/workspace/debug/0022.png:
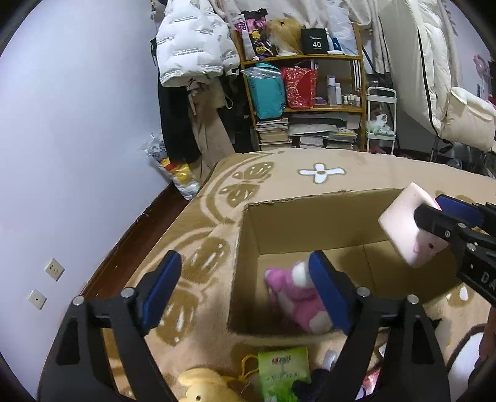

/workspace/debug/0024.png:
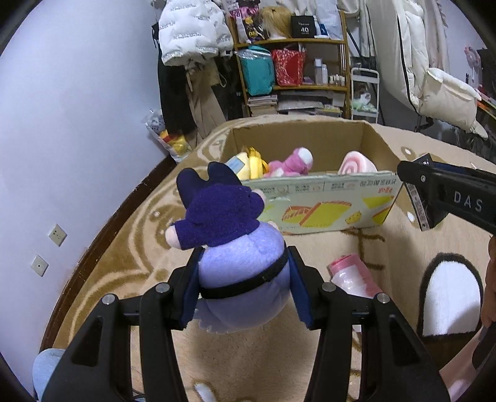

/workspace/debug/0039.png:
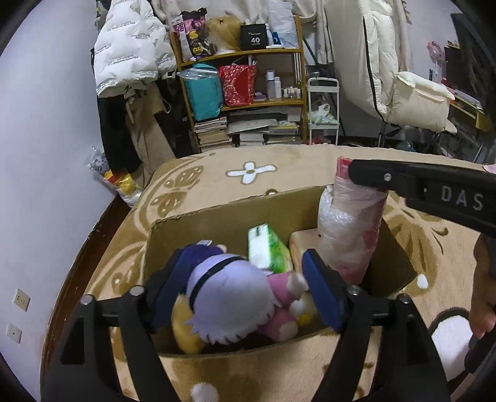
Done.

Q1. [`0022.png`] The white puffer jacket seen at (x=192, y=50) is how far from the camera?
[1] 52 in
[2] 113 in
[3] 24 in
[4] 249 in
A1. [3]

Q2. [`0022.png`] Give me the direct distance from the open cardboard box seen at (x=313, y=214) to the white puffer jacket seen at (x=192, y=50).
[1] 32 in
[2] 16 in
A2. [1]

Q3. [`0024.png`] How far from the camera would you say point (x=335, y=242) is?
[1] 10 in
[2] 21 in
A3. [1]

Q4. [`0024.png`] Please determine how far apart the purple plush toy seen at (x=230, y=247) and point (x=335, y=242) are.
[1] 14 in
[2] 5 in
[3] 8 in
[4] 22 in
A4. [3]

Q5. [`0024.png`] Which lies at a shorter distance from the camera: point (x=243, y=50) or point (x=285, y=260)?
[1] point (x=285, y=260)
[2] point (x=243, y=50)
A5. [1]

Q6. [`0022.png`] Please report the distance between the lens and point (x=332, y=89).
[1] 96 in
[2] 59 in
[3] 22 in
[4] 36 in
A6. [4]

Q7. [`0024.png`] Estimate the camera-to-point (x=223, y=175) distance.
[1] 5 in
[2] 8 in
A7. [1]

